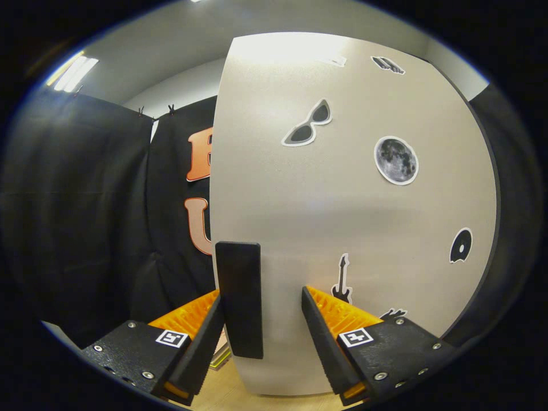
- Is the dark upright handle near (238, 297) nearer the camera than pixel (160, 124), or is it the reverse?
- The dark upright handle near (238, 297)
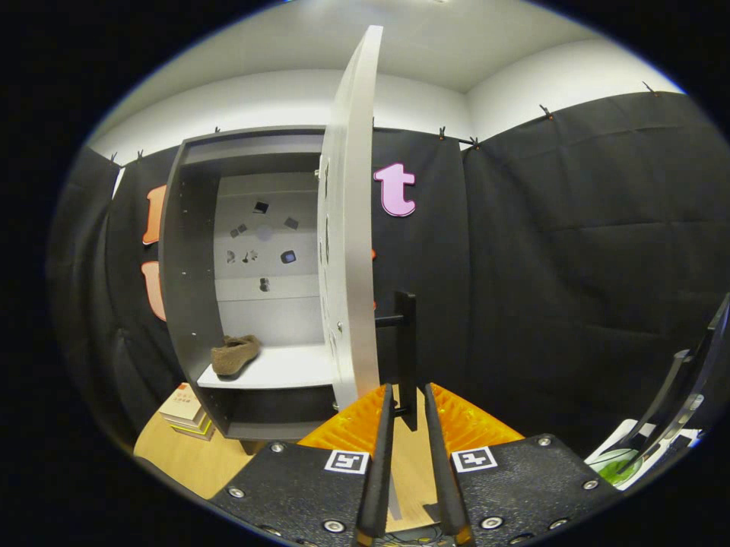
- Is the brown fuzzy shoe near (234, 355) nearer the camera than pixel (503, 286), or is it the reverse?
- The brown fuzzy shoe near (234, 355)
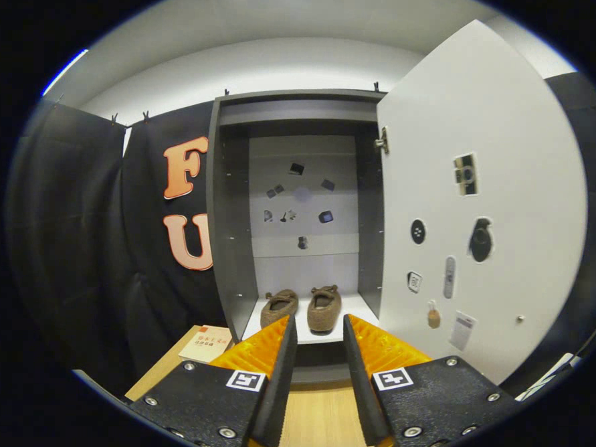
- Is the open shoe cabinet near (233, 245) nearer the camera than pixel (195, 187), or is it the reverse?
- The open shoe cabinet near (233, 245)
